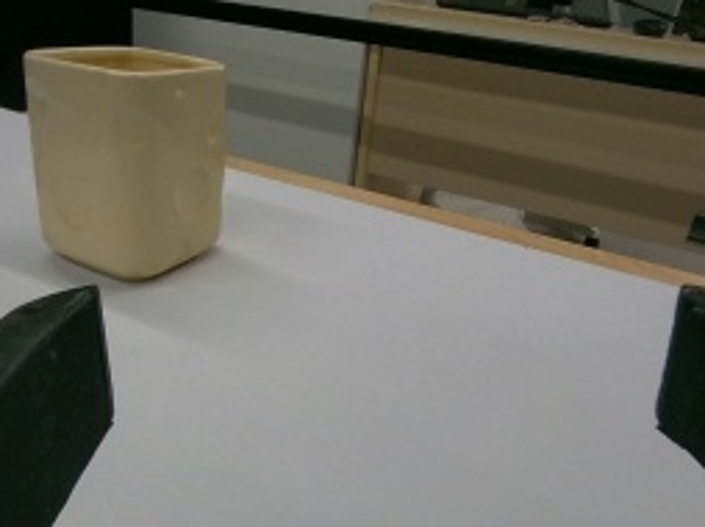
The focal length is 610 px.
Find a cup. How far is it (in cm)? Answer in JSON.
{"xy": [126, 104], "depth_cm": 27.4}
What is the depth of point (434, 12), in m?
1.378
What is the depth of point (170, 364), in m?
0.259
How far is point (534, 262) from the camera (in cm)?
40.5
